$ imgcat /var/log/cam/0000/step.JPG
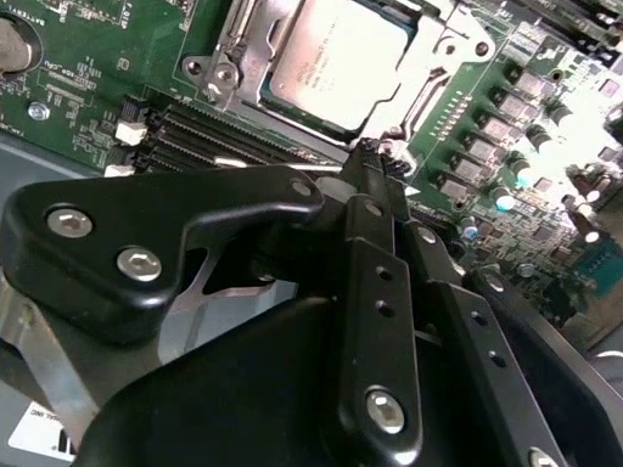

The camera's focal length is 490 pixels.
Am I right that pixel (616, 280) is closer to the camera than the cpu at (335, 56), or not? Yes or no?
No.
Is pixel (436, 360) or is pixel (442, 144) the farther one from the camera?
Pixel (442, 144).
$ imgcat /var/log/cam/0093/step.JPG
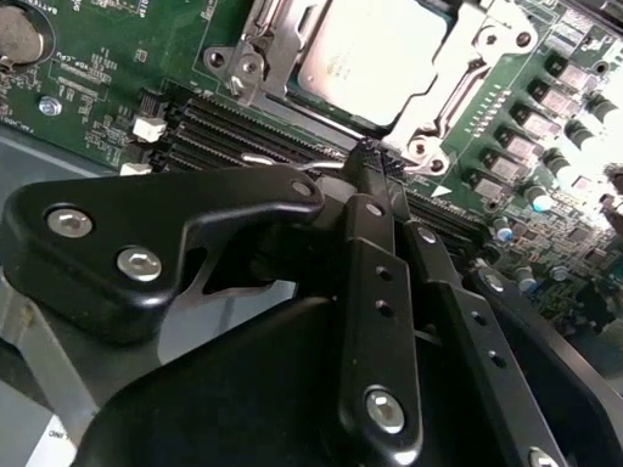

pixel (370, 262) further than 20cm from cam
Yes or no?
No.
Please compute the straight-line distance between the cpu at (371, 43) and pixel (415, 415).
Approx. 13.0cm.
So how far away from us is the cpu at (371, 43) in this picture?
Approx. 15.9cm.
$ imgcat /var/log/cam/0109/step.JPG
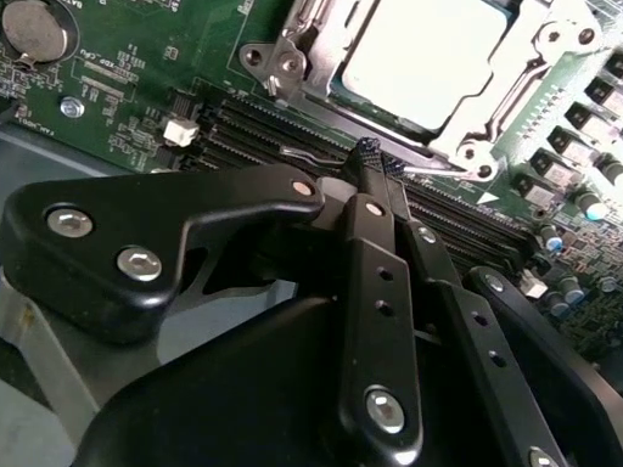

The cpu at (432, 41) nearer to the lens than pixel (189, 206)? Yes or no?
No.
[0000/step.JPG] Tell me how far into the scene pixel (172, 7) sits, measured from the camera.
Approx. 17.3cm.
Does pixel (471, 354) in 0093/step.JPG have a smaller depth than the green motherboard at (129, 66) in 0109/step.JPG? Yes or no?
Yes.
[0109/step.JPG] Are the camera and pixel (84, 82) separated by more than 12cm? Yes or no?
Yes.
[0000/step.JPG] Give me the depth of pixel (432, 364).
Approx. 8.6cm.
